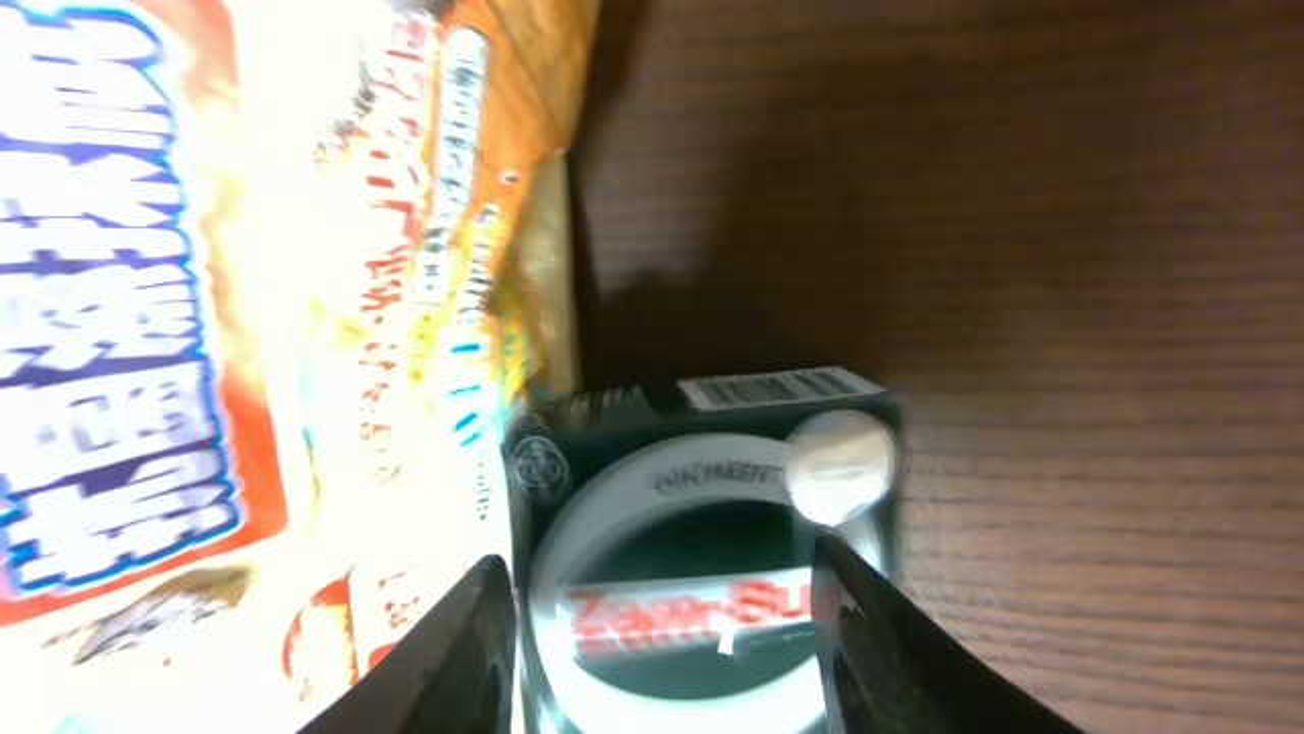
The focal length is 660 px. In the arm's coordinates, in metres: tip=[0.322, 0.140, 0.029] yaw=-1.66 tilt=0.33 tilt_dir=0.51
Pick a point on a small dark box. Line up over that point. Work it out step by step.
Small dark box: at (703, 480)
Spot straight below the gripper: (647, 600)
Offset right in the image ≈ 0.008 m
Offset up in the image ≈ 0.017 m
Image right, in the arm's axes = (cos(yaw), sin(yaw)) = (cos(-1.66), sin(-1.66)) = (-0.089, -0.996)
Image up, in the arm's axes = (-sin(yaw), cos(yaw)) = (0.996, -0.089)
Move = offset right · image right + offset up · image up = 0.008 · (-0.089, -0.996) + 0.017 · (0.996, -0.089) = (0.016, -0.009) m
Target = tip + move = (0.322, 0.140) + (0.016, -0.009) = (0.338, 0.131) m
Distance to move = √(0.016² + (-0.009)²) = 0.018 m
Lined up already (within 0.02 m)? 0.018 < 0.02, so yes
